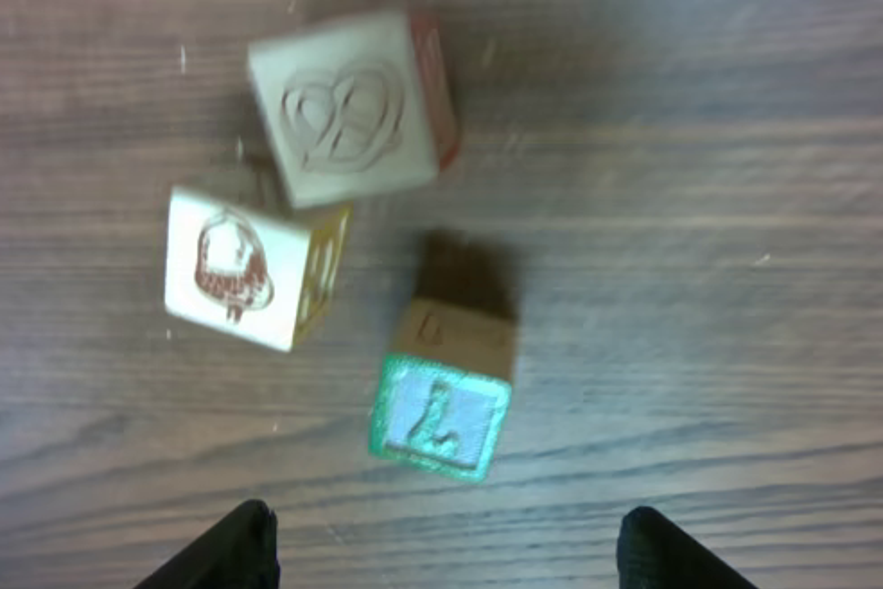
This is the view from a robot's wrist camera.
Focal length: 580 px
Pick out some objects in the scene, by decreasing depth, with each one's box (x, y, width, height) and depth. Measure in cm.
teal wooden block: [370, 300, 145, 181]; 13.0 cm
white wooden block: [165, 165, 187, 187]; 12.3 cm
white wooden block: [249, 11, 209, 196]; 10.6 cm

